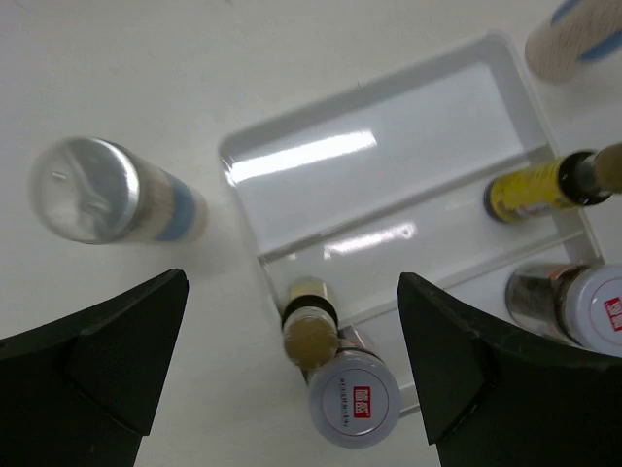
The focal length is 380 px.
* **the spot at pixel [306, 439] depth:** 0.342 metres
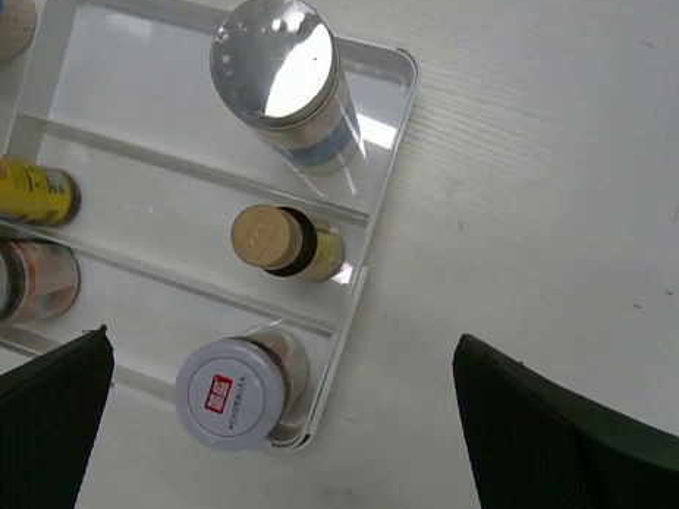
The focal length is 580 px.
* **the spot at pixel [216, 383] depth:** 0.313 metres
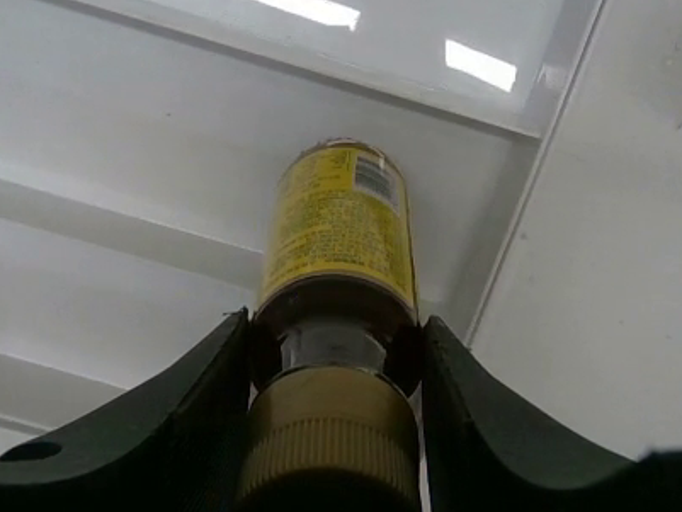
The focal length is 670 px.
* **the spot at pixel [580, 65] depth:** 0.233 metres
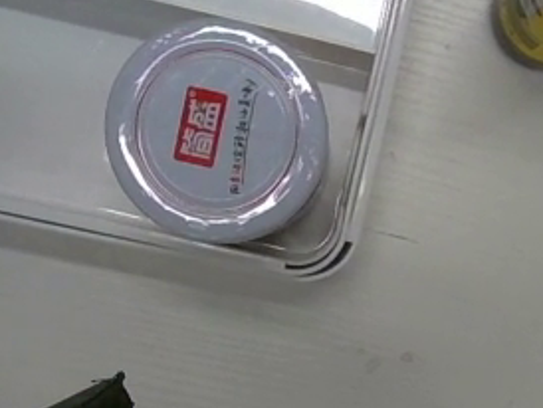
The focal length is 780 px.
* **the spot at pixel [129, 145] depth:** 0.227 metres
